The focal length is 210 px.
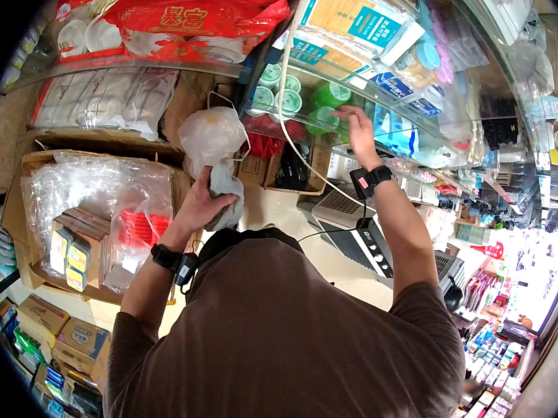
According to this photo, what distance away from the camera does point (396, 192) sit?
1.328ft

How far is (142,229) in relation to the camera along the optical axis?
487 millimetres

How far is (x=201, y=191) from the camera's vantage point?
1.327 ft

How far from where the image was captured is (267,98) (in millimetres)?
644

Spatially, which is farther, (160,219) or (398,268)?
(160,219)

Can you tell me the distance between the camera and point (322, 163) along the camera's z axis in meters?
0.996

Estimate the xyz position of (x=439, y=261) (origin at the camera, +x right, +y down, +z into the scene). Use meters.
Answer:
(1.216, 0.406, 1.259)

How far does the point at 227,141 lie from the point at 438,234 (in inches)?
62.95

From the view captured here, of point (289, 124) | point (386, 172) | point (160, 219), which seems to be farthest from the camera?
point (289, 124)

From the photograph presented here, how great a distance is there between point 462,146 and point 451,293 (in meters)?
1.280

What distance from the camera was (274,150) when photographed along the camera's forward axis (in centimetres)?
87.4

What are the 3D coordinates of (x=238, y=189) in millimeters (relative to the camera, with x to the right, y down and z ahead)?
(-85, -41, 445)

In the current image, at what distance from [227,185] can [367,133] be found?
337 millimetres

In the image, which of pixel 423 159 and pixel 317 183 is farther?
pixel 317 183

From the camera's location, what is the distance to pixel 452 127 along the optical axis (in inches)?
11.89

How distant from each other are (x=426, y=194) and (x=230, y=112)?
1198 mm

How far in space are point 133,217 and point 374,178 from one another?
0.609m

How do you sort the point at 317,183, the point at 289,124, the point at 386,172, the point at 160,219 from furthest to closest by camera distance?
the point at 317,183
the point at 289,124
the point at 160,219
the point at 386,172

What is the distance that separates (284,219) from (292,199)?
15.1cm

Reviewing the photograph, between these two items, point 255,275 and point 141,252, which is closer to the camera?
point 255,275

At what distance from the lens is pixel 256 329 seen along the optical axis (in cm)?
24.1

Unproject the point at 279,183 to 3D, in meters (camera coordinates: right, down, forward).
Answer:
(0.004, -0.127, 1.069)

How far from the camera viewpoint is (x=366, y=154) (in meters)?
0.455
